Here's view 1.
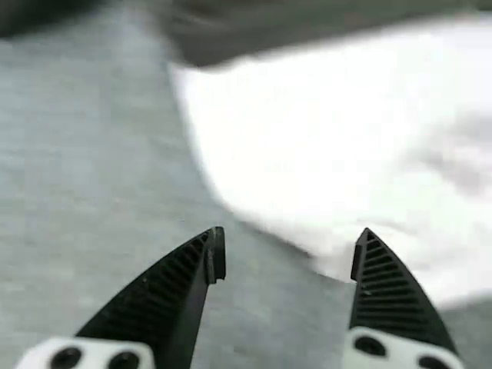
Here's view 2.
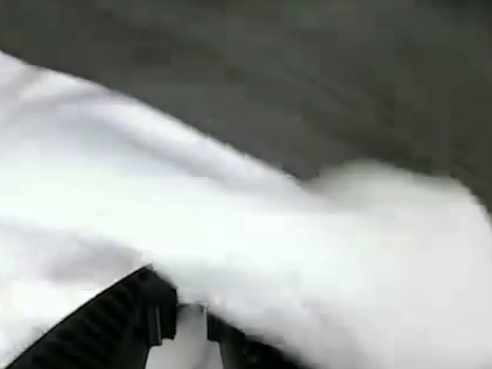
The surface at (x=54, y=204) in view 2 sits twelve centimetres from the camera.
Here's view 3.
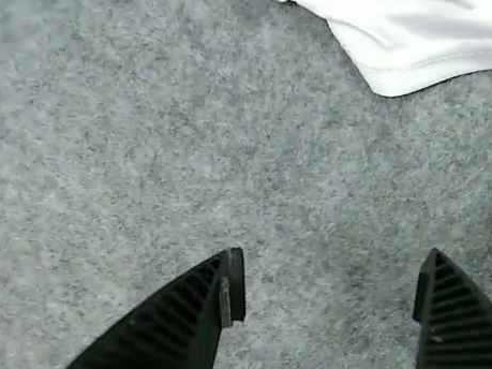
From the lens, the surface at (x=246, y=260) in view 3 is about nineteen centimetres away.
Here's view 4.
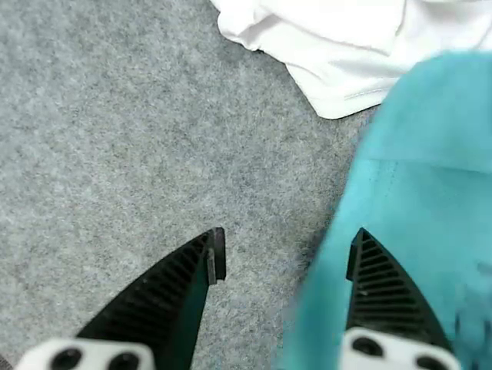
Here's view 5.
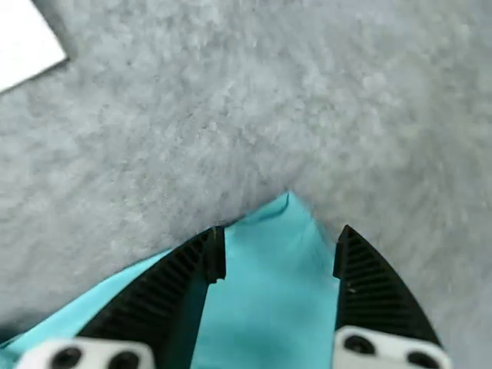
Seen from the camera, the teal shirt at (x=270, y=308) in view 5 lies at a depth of sixteen centimetres.
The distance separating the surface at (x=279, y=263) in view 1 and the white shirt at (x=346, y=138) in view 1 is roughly seven centimetres.
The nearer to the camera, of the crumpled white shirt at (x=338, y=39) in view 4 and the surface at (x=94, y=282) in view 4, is the crumpled white shirt at (x=338, y=39) in view 4.
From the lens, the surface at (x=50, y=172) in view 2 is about twelve centimetres away.
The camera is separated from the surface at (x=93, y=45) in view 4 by seventeen centimetres.
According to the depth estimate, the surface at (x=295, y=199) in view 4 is eighteen centimetres from the camera.
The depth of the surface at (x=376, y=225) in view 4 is sixteen centimetres.
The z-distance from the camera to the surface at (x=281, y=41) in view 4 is seventeen centimetres.
